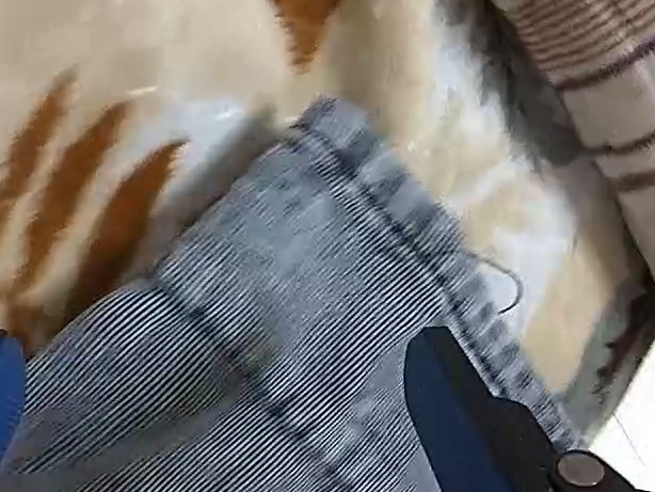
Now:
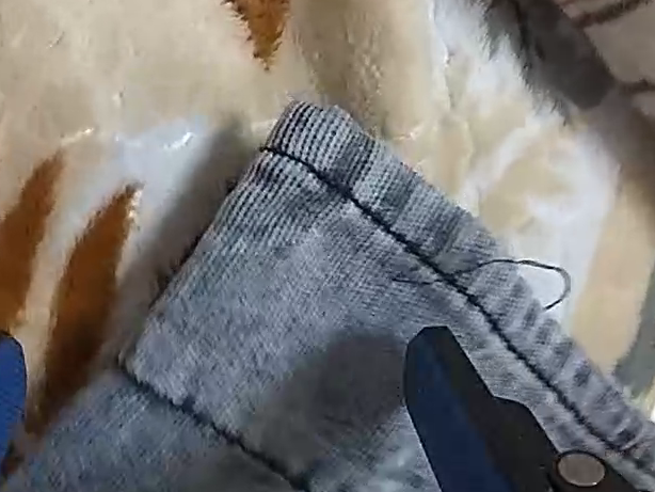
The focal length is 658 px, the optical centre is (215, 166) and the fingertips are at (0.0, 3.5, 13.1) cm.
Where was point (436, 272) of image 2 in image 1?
[413, 251]
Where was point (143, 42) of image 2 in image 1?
[210, 30]
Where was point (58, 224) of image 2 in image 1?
[114, 157]
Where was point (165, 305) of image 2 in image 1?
[194, 232]
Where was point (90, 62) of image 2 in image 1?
[165, 36]
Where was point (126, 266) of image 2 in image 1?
[159, 208]
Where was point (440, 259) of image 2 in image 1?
[417, 241]
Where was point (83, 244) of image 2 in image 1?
[130, 181]
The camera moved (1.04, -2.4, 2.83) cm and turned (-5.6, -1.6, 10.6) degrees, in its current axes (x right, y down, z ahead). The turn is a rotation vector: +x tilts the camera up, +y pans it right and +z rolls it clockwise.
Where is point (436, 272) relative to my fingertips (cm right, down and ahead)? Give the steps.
Same point in image 1: (413, 251)
Lens distortion: small
With the camera's turn undone = (413, 251) rotated by (5.6, 1.6, -10.6) degrees = (438, 147)
Disparity in y = 147 − 272 = -125 px
Pixels from centre = 147 − 166 = -19 px
Depth = (focal length × move down − pixels from centre × move ahead) ÷ disparity = (658 × (-2.4) − (-19) × 2.83) ÷ (-125) = (-1579.2 − (-53.77)) ÷ (-125) = -1525.43 ÷ (-125) = 12.2 cm
Right of the camera ≈ 4.3 cm
Down from the camera ≈ 2.1 cm
From the fingertips = (right, down, depth) − fingertips = (4.3, 2.1, 12.2) − (0.0, 3.5, 13.1) = (4.3, -1.4, -0.9) cm
If I closed now, would that point be between the fingertips? maybe
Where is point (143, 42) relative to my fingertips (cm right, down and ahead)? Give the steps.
Same point in image 1: (210, 30)
Lens distortion: small
With the camera's turn undone = (210, 30) rotated by (5.6, 1.6, -10.6) degrees = (197, -37)
Disparity in y = -37 − 42 = -79 px
Pixels from centre = -37 − 166 = -203 px
Depth = (focal length × move down − pixels from centre × move ahead) ÷ disparity = (658 × (-2.4) − (-203) × 2.83) ÷ (-79) = (-1579.2 − (-574.49)) ÷ (-79) = -1004.71 ÷ (-79) = 12.7 cm
Right of the camera = (x − centre x) × depth ÷ focal length = (143 − 215) × 12.7 ÷ 658 = -1.4 cm
Down from the camera = (y − centre y) × depth ÷ focal length = (42 − 166) × 12.7 ÷ 658 = -2.4 cm
From the fingertips = (right, down, depth) − fingertips = (-1.4, -2.4, 12.7) − (0.0, 3.5, 13.1) = (-1.4, -5.9, -0.4) cm
If I closed now, would that point be between the fingertips? no
